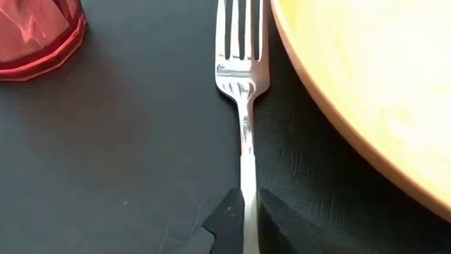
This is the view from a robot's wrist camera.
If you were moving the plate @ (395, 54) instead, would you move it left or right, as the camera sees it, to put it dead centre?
Left.

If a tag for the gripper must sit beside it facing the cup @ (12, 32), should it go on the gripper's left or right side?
Left.

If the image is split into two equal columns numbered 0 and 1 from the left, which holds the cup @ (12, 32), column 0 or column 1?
Column 0.

